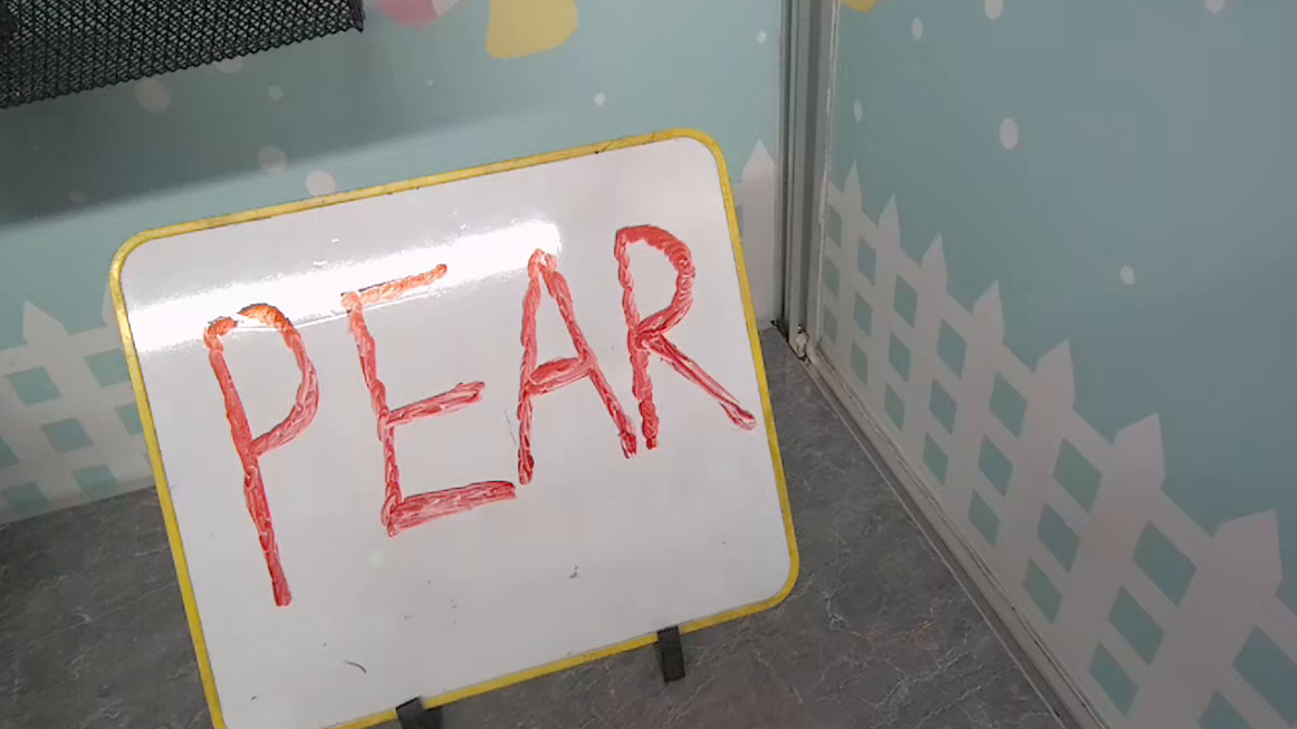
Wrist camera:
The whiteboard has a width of 14 in.
